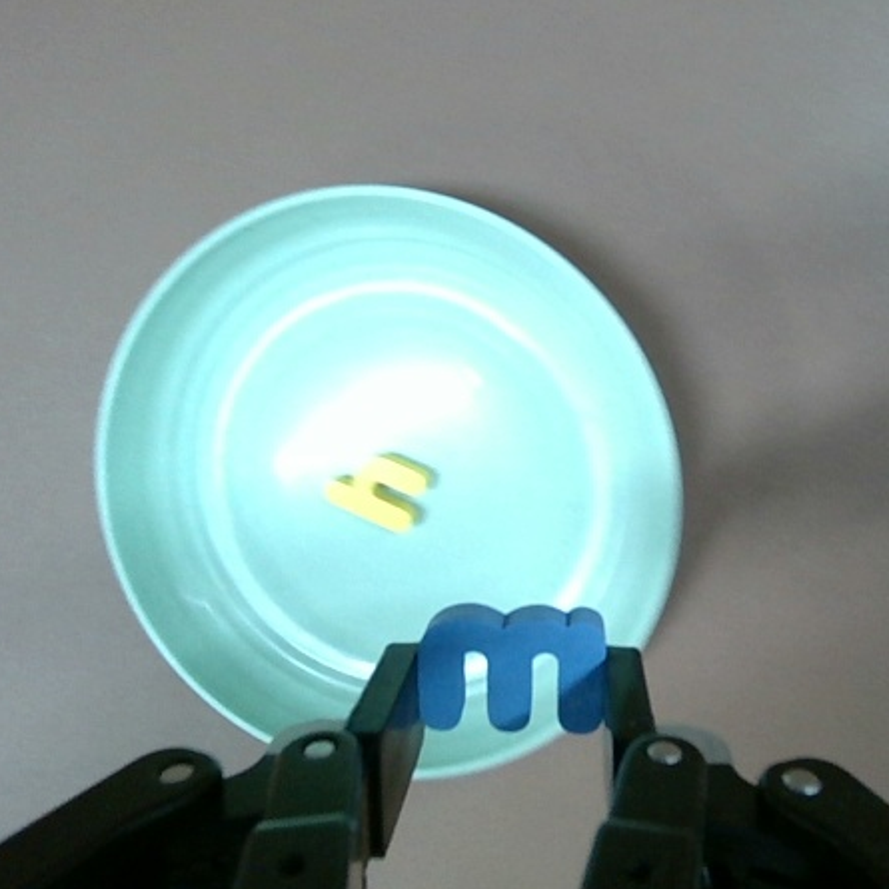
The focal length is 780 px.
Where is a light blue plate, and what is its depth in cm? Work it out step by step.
Location: (374, 336)
Endpoints: (101, 511), (652, 375)
Size in the image = √((652 − 101)² + (511 − 375)²) = 568 px
Actual size ≈ 19.5 cm
Depth = focal length × actual size / size in the image = 780 × 19.5 / 568 = 26.8 cm
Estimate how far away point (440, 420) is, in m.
0.269
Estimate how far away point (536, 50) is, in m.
0.254
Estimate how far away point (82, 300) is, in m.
0.287
